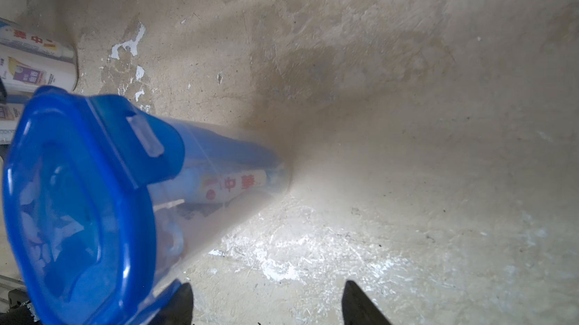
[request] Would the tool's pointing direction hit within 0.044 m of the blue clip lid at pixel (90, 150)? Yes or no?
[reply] No.
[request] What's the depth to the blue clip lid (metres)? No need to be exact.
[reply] 0.07 m.
